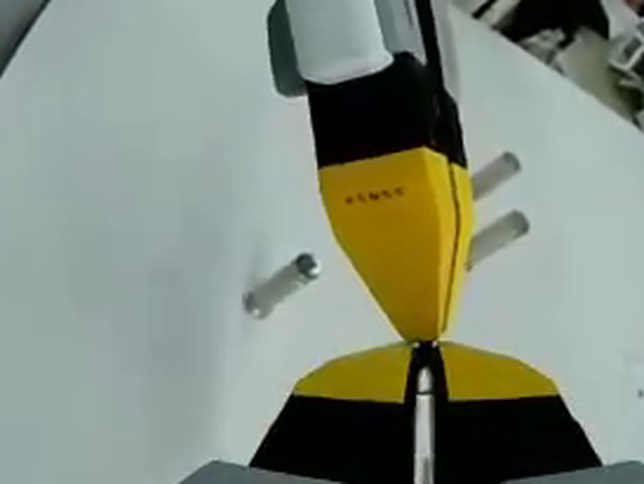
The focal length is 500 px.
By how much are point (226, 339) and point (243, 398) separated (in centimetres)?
3.3

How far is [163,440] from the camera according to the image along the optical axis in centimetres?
22.3

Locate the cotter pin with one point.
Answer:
(421, 459)

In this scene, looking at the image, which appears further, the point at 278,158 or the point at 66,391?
the point at 278,158

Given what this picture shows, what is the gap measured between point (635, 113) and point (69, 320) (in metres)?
3.630

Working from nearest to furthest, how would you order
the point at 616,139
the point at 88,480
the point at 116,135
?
the point at 88,480 < the point at 116,135 < the point at 616,139

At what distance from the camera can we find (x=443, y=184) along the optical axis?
10.4 cm

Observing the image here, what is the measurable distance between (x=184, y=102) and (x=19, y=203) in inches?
5.09

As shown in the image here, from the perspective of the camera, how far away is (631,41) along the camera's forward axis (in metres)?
2.028

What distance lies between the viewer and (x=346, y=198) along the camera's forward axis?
108 mm

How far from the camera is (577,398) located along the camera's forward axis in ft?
1.232

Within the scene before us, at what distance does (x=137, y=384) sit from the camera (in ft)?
0.750

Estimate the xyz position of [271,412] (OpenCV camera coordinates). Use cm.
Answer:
(-2.9, 9.2, 25.7)

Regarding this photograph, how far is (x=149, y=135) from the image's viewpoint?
28.6 cm

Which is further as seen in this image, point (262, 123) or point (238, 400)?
point (262, 123)

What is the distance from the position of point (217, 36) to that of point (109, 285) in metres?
0.205

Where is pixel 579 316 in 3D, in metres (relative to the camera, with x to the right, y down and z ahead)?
(0.236, 0.080, 0.424)

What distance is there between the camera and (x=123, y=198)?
0.263 metres
